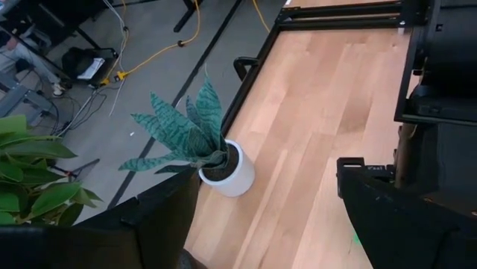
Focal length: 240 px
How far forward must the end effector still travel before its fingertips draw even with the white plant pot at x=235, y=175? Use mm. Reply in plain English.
I'd say 289 mm.

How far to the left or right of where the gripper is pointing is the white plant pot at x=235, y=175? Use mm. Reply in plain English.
Close to 21 mm left.

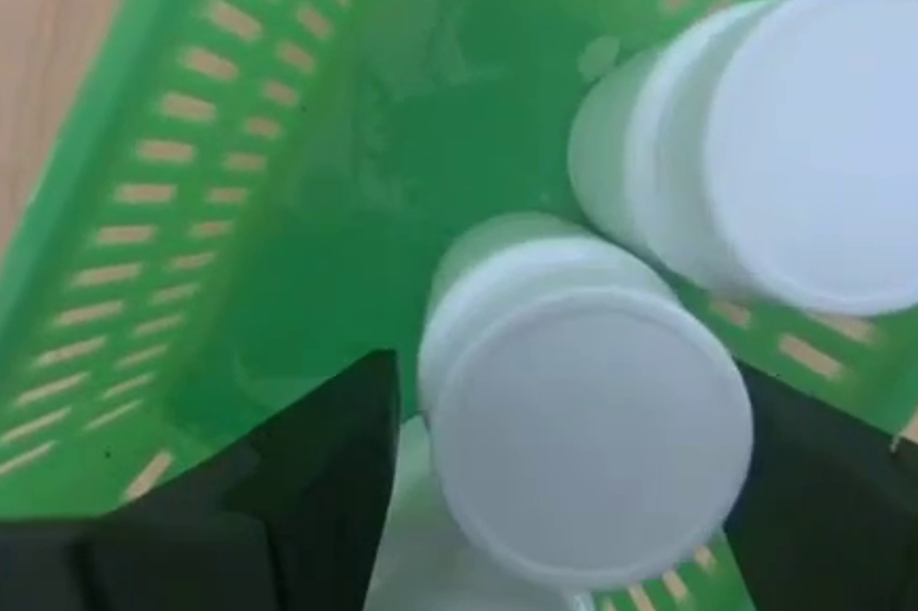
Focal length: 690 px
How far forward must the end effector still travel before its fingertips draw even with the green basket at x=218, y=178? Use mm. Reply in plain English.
I'd say 32 mm.

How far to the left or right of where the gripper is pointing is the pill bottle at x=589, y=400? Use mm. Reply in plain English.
Close to 2 mm right.

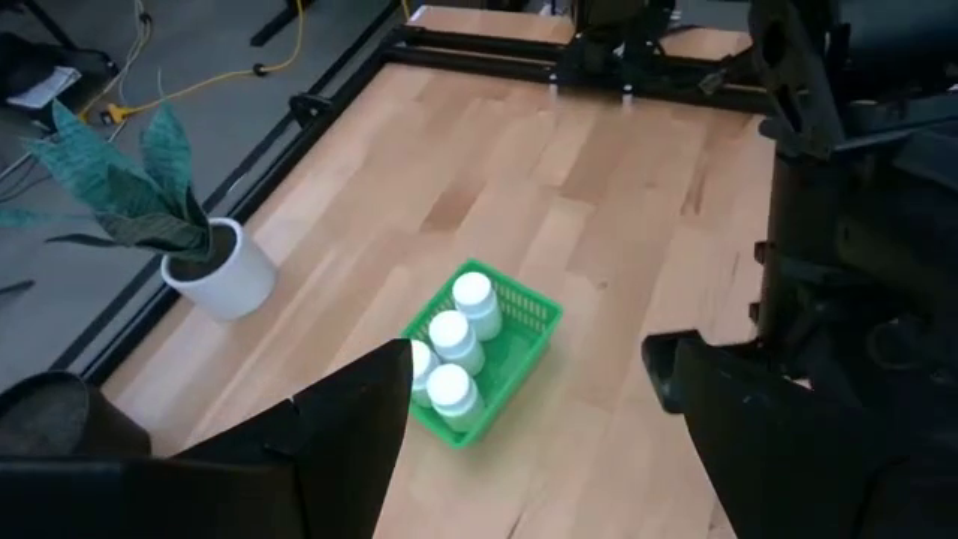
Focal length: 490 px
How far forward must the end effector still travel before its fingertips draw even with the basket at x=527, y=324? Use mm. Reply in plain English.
I'd say 342 mm.

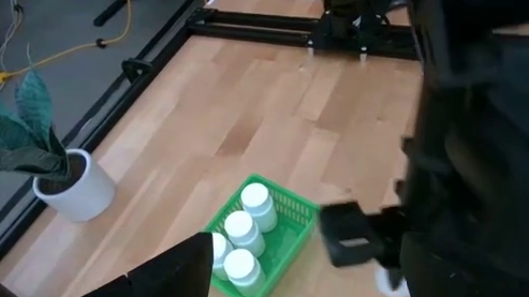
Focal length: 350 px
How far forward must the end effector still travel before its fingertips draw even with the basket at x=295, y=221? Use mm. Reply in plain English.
I'd say 345 mm.

